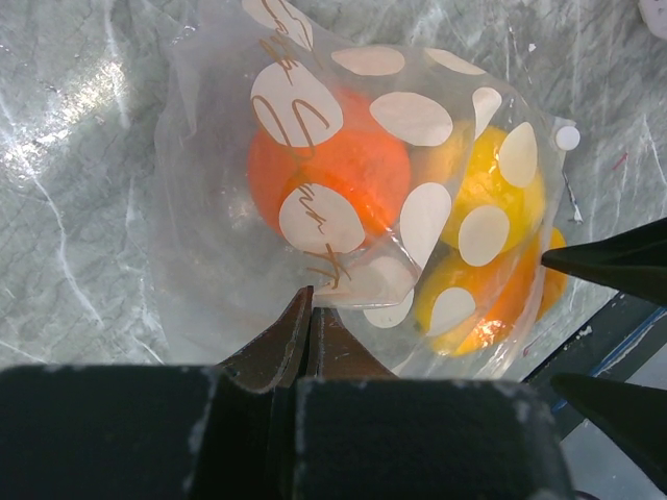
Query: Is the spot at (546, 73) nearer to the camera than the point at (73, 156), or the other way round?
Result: the point at (73, 156)
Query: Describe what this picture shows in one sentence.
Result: A translucent plastic bag with white spots and brown lettering, holding red-orange and yellow rounded items, lies on a grey marbled surface with dark gripper fingers in front of it.
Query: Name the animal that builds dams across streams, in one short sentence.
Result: Beavers build dams across streams.
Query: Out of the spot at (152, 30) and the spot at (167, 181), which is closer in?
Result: the spot at (152, 30)
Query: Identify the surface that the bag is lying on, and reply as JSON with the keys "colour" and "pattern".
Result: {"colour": "grey", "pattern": "marbled with pale veins"}
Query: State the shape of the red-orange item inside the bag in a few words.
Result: Roughly round.
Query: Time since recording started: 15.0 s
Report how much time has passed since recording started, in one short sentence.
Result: 15.0 s have passed since recording started.
